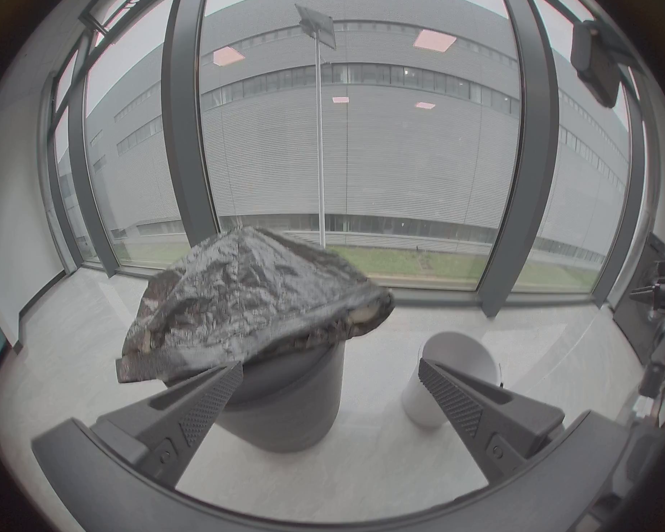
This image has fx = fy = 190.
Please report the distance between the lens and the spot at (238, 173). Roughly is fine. Approximately 72 cm.
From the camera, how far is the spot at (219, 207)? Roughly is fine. Approximately 82 cm.
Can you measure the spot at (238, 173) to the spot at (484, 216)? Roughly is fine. I get 112 cm.
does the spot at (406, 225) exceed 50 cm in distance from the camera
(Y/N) Y
